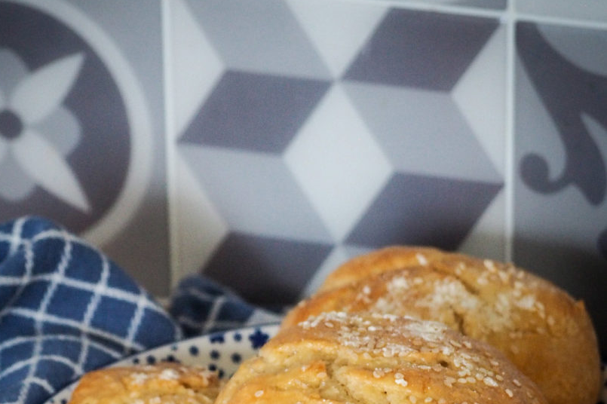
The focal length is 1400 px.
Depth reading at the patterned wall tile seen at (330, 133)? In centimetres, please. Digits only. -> 65.4
